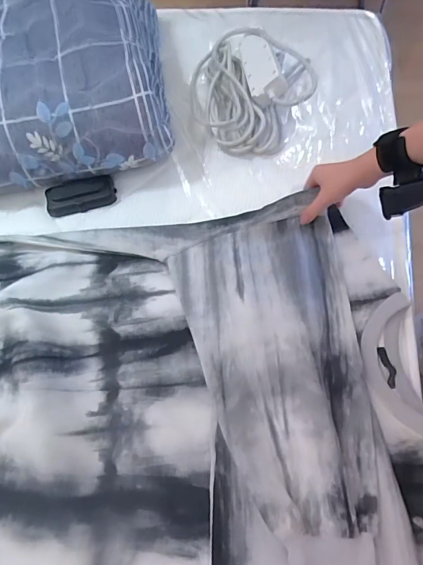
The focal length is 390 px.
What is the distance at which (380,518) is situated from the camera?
42.3 cm

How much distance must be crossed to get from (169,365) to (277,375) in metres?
0.141

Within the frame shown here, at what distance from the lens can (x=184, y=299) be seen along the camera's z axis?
0.558 metres

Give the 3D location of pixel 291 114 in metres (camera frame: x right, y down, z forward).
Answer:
(0.140, -0.293, 0.692)

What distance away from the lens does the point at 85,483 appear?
0.452 meters

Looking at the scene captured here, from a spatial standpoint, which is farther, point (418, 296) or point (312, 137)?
point (418, 296)

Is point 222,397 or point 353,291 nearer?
point 222,397

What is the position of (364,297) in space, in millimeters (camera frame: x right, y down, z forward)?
(211, 21, 538)

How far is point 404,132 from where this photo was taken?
1.417 ft

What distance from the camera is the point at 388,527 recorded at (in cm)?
42.0

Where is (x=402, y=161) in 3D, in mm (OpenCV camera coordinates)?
(217, -137, 447)

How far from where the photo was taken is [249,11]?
0.827 metres

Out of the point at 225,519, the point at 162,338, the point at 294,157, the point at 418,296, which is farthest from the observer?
the point at 418,296

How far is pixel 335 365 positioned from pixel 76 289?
14.78 inches

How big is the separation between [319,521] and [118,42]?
2.209 feet

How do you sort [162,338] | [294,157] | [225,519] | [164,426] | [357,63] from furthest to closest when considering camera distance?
[357,63], [294,157], [162,338], [164,426], [225,519]

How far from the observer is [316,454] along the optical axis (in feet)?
1.423

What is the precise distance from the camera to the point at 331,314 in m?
0.522

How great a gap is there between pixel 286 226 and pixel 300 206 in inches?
1.35

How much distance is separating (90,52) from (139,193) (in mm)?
207

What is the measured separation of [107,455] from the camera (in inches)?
18.80

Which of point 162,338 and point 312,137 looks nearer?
point 162,338

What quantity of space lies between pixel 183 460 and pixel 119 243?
0.312 meters
